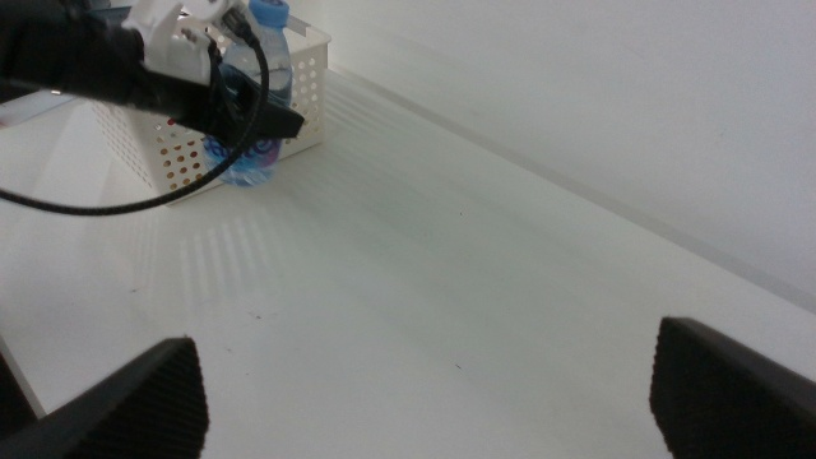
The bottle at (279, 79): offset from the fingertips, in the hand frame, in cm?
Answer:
left by 11.0 cm, up by 2.3 cm and forward by 37.5 cm
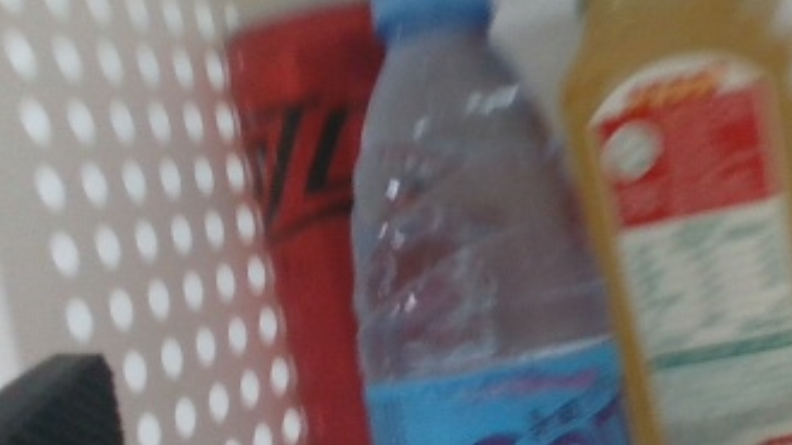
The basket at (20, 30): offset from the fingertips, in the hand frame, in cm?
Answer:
left by 11.3 cm, up by 0.8 cm and forward by 14.3 cm
